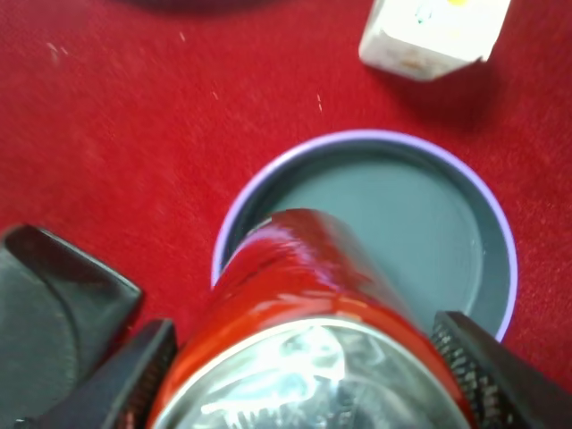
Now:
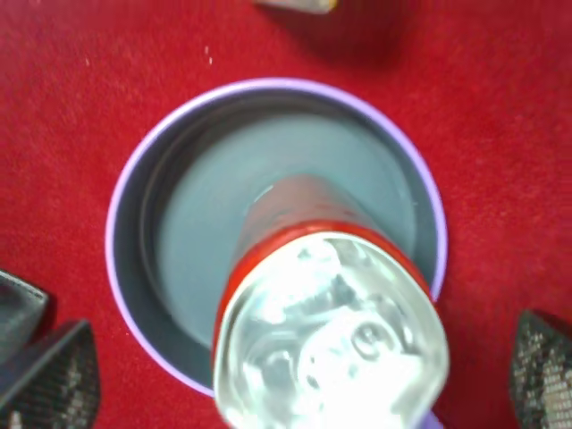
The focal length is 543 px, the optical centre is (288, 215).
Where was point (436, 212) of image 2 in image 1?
[506, 261]
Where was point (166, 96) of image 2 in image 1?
[277, 132]
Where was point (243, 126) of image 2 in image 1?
[339, 165]
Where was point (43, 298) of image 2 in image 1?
[136, 292]
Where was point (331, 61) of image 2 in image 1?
[423, 119]
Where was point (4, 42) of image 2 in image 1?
[146, 67]
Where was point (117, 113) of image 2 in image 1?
[232, 141]
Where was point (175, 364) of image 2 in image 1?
hidden
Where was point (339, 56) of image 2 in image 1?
[431, 116]
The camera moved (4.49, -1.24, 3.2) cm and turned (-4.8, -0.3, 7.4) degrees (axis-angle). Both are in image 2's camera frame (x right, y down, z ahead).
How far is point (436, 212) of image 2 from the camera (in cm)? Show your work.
Match in image 1: (506, 261)
Lens distortion: small
Without the rotation = (506, 261) rotated by (4.8, 0.3, -7.4) degrees = (510, 187)
Shift in x = 510 − 436 = 74 px
Pixels from centre = 510 − 288 = 222 px
Depth = (focal length × move right − pixels from centre × move ahead) ÷ shift = (543 × 4.49 − 222 × 3.2) ÷ 74 = (2438.07 − 710.4) ÷ 74 = 1727.67 ÷ 74 = 23.3 cm
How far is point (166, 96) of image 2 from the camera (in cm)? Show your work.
Match in image 1: (277, 132)
Lens distortion: small
Without the rotation = (277, 132) rotated by (4.8, 0.3, -7.4) degrees = (266, 87)
Shift in x = 266 − 166 = 100 px
Pixels from centre = 266 − 288 = -22 px
Depth = (focal length × move right − pixels from centre × move ahead) ÷ shift = (543 × 4.49 − (-22) × 3.2) ÷ 100 = (2438.07 − (-70.4)) ÷ 100 = 2508.47 ÷ 100 = 25.1 cm
